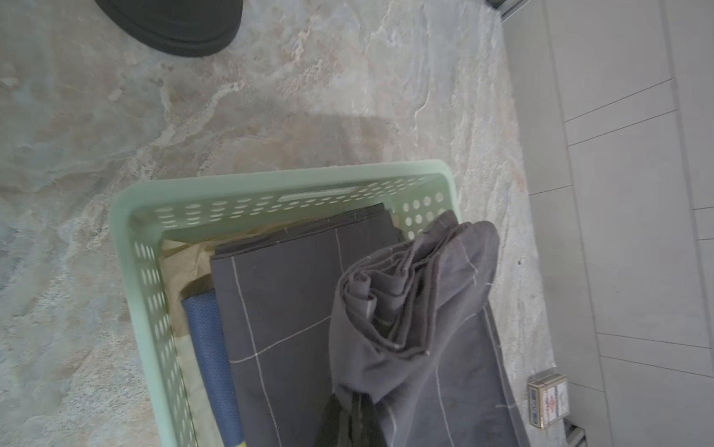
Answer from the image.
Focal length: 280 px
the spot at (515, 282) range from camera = 43.0 centimetres
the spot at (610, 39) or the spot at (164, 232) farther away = The spot at (610, 39)
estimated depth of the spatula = No spatula visible
